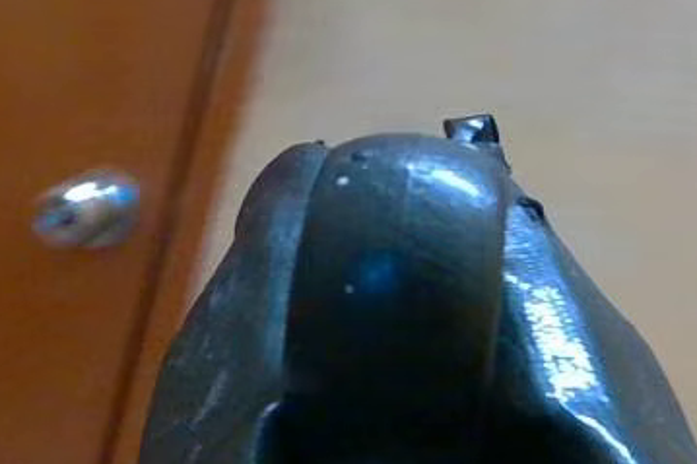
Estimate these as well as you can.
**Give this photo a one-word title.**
Glossy

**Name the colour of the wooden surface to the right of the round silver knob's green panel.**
The panel is orange-brown, not green.

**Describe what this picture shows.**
A shiny, dark, rounded object rises from the bottom of a blurry view, with a silver knob on an orange-brown panel at the left and a plain beige surface behind.

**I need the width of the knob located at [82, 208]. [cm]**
5.4 centimetres

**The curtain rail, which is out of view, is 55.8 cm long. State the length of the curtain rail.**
55.8 cm

